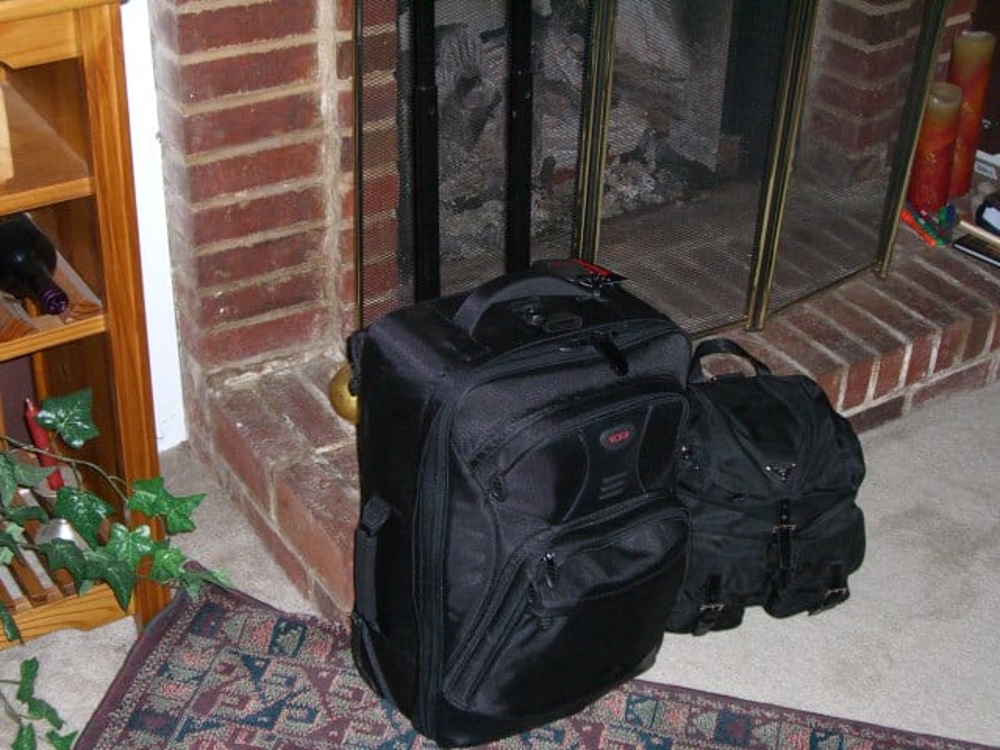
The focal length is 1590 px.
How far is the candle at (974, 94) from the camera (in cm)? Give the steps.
Edges: (977, 31), (950, 198)
Physical size ≈ 31.7 cm
Apparent size = √((977 − 950)² + (198 − 31)²) = 169 px
Depth = focal length × physical size ÷ apparent size = 1590 × 31.7 ÷ 169 = 298.2 cm
